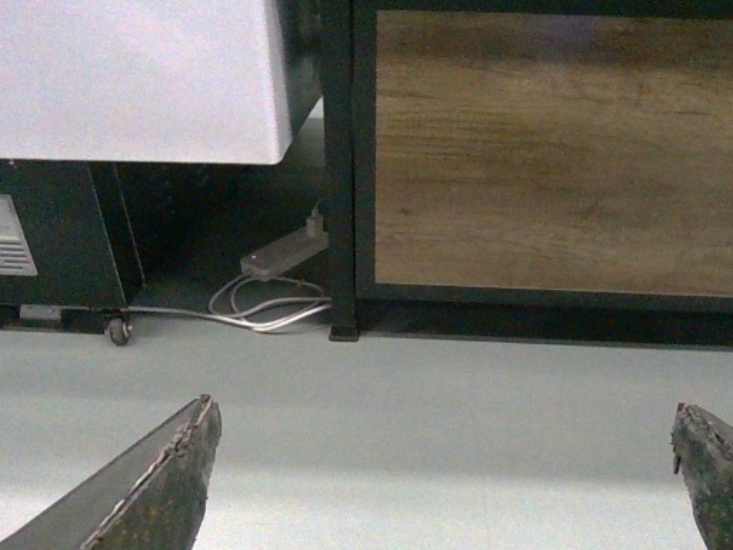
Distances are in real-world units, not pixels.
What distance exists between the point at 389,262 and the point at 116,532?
32.28 inches

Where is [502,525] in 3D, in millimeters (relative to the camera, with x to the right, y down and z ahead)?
(170, 313, 692)

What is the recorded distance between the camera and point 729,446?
81 millimetres

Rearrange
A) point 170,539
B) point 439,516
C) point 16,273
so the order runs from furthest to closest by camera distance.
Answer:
point 16,273 → point 439,516 → point 170,539

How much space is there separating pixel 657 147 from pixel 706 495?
0.784 m

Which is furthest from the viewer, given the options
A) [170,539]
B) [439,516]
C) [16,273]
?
[16,273]

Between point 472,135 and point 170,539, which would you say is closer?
point 170,539

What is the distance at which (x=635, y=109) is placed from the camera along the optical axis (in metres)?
0.740

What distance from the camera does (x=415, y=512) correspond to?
71.3 centimetres

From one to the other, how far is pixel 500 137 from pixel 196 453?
29.56 inches

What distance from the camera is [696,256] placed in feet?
2.761

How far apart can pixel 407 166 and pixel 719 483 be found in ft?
2.463

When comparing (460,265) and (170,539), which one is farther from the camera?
(460,265)

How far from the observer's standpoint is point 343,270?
0.905 metres

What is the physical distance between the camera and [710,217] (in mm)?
809

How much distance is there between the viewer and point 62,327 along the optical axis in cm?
102.4

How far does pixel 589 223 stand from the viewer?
32.38 inches

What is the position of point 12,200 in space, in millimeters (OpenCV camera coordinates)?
(-551, -115, 916)

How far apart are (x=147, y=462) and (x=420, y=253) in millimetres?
805

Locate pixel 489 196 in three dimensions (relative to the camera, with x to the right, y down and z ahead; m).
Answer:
(0.177, -0.113, 0.818)

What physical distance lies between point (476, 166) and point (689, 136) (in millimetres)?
288

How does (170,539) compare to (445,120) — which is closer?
(170,539)

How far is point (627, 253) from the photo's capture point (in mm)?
840
